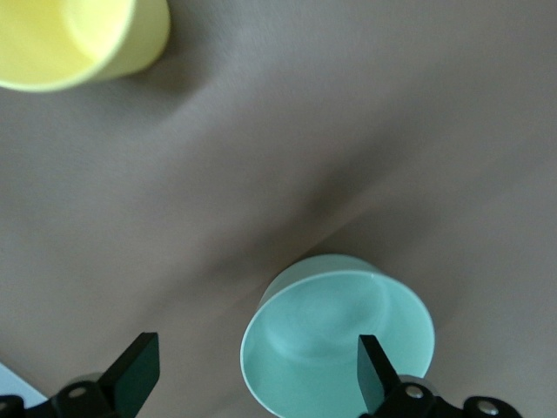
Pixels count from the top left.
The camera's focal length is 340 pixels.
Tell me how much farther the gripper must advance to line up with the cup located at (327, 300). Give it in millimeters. about 83 millimeters
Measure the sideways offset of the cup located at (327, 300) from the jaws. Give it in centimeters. 4.4 centimeters to the right
